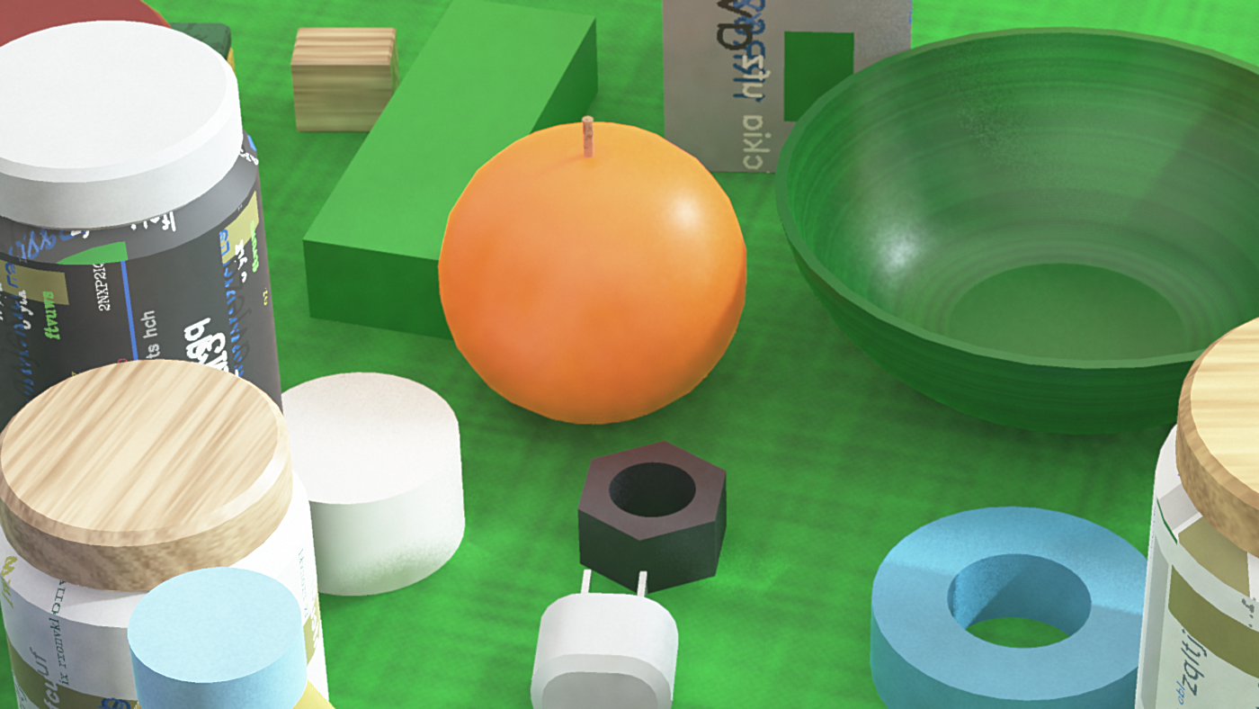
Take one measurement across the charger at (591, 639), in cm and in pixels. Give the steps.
Physical span ≈ 3.1 cm
Endpoints: (538, 639), (677, 639)
Span in pixels = 677 - 538 = 139 px
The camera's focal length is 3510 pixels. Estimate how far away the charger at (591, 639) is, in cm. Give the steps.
Distance = focal length · physical span / span in pixels = 3510 · 3.1 / 139 = 78.3 cm
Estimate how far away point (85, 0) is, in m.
0.825
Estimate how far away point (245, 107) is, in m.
0.981
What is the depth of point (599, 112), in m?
0.976
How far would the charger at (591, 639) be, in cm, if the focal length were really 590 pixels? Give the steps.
Distance = focal length · physical span / span in pixels = 590 · 3.1 / 139 = 13.2 cm
